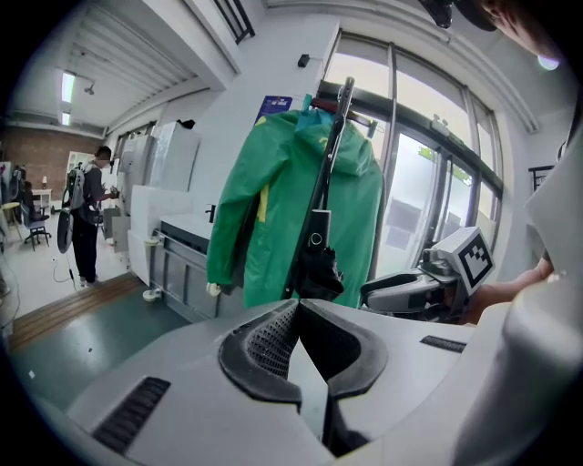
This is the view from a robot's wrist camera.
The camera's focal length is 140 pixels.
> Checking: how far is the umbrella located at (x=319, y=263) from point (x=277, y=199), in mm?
226
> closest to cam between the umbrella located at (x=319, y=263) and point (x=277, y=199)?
umbrella located at (x=319, y=263)
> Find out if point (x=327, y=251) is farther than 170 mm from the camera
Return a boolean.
True
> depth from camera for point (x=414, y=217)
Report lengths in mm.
1317
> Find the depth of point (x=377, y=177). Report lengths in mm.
408
